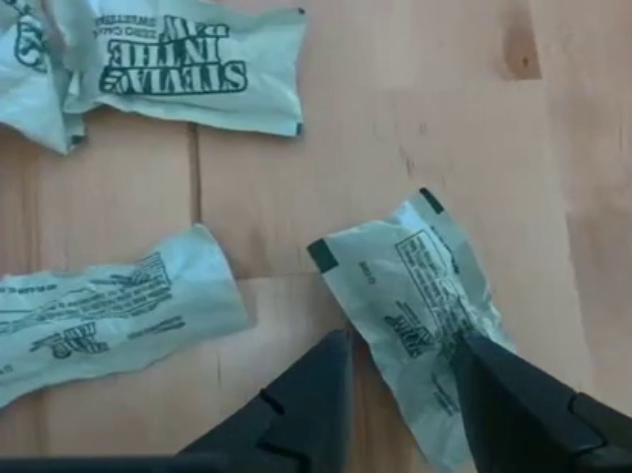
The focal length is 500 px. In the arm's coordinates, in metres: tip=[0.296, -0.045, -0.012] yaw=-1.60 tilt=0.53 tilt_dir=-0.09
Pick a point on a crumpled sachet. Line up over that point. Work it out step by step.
Crumpled sachet: at (439, 406)
Spot straight below the gripper: (415, 358)
Offset right in the image ≈ 0.005 m
Offset up in the image ≈ -0.011 m
Image right, in the arm's axes = (cos(yaw), sin(yaw)) = (cos(-1.60), sin(-1.60)) = (-0.029, -1.000)
Image up, in the arm's axes = (-sin(yaw), cos(yaw)) = (1.000, -0.029)
Move = offset right * image right + offset up * image up = 0.005 * (-0.029, -1.000) + (-0.011) * (1.000, -0.029) = (-0.011, -0.005) m
Target = tip + move = (0.296, -0.045) + (-0.011, -0.005) = (0.285, -0.050) m
Length of the move = sqrt((-0.011)^2 + (-0.005)^2) = 0.012 m
Already lined up (within 0.02 m)? 0.012 < 0.02, so yes
